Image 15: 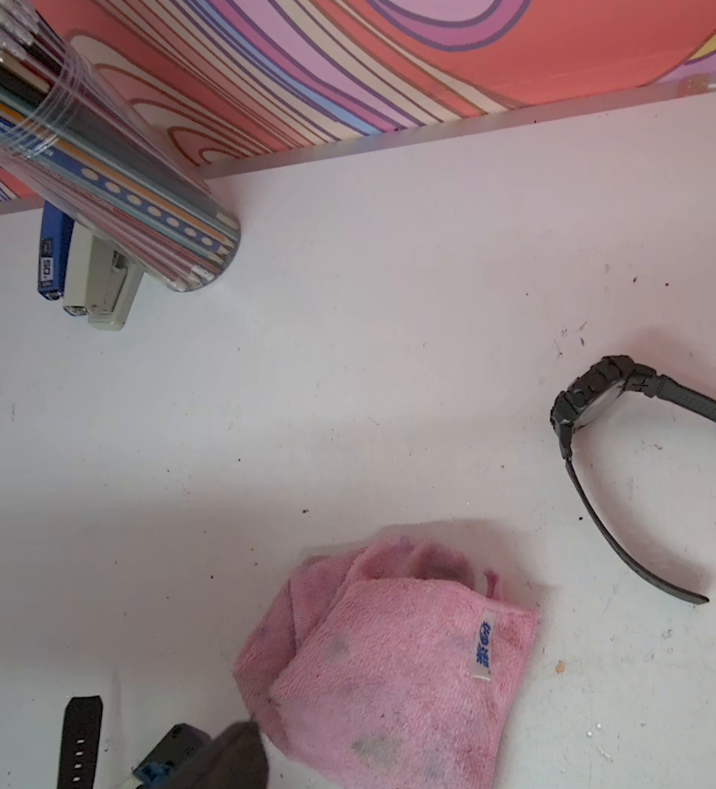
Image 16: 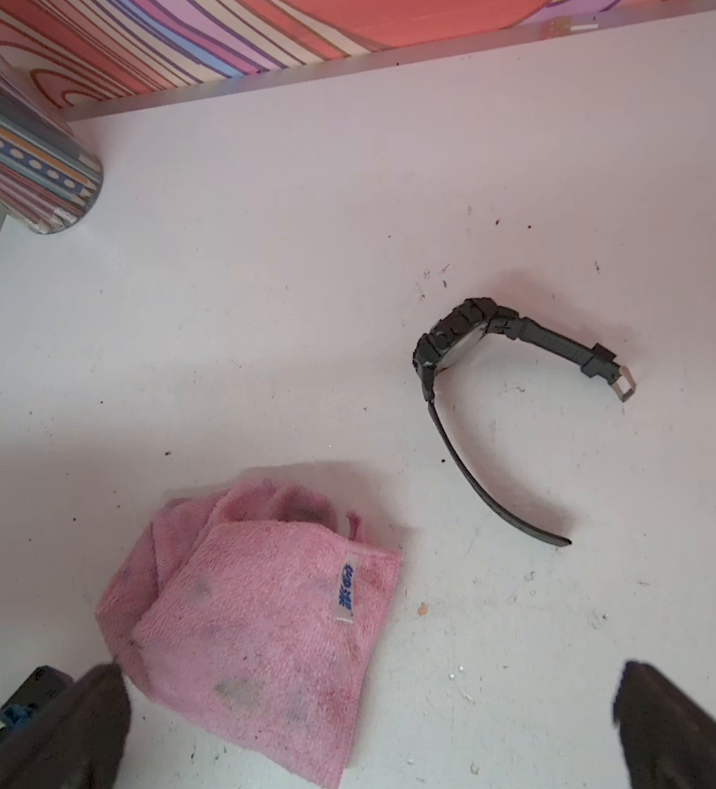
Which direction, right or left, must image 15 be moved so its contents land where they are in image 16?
left
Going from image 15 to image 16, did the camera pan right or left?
right
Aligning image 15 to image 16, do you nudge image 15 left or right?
left
